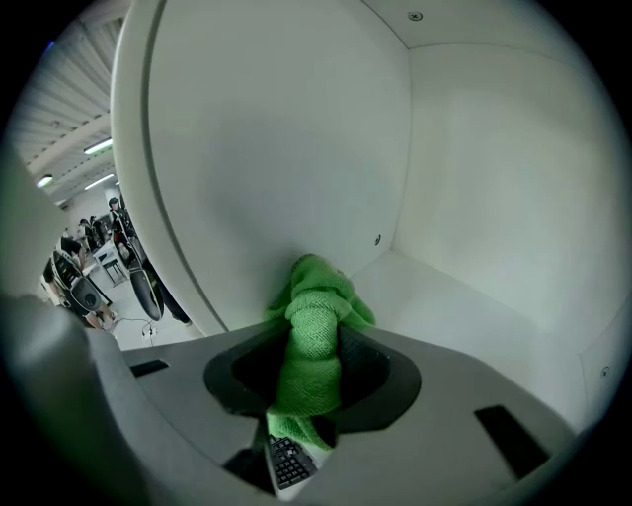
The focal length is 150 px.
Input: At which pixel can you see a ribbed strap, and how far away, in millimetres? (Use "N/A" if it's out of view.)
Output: N/A
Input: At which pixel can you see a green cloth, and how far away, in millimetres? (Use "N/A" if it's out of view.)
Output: 319,310, 89 millimetres
